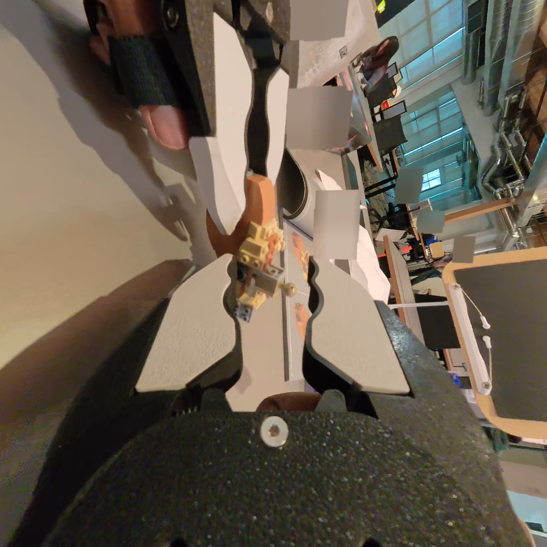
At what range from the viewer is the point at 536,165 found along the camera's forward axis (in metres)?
3.676

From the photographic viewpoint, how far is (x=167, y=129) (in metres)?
0.105

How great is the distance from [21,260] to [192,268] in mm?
84

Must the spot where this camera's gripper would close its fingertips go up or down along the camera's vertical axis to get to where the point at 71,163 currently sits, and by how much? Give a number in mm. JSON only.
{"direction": "up", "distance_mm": 49}

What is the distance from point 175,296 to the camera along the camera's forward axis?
0.305ft

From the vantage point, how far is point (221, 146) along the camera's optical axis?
0.346ft

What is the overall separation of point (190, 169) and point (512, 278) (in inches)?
24.79

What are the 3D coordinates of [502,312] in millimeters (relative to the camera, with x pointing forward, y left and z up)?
(453, -451, -77)

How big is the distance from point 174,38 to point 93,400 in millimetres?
120

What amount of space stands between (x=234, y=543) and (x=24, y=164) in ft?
0.527

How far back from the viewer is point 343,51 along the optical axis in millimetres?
315

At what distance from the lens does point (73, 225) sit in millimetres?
117

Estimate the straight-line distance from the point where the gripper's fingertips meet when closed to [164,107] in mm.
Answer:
90

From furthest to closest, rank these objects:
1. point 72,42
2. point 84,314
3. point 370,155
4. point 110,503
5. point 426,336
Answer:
point 370,155 → point 426,336 → point 72,42 → point 84,314 → point 110,503

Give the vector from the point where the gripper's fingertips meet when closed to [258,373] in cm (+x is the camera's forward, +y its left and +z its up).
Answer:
(5.1, 1.3, -9.5)

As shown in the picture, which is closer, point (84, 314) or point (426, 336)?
point (84, 314)

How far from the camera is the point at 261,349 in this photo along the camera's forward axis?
0.205 metres

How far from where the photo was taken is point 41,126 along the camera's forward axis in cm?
11.5

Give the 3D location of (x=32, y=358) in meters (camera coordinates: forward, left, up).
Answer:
(0.096, 0.100, -0.036)

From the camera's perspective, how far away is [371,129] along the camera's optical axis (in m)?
2.561

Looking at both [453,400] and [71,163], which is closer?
[453,400]

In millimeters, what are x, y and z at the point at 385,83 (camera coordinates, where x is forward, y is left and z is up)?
(3620, -1773, 3004)

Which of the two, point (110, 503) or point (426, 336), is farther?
point (426, 336)

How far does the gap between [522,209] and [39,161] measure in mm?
6964

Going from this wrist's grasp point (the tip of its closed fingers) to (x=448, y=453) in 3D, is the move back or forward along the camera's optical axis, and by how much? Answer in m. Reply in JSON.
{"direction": "back", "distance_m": 0.094}

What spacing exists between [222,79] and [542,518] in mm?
6603

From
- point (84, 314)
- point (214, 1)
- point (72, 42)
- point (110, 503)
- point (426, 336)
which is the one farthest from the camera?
point (426, 336)
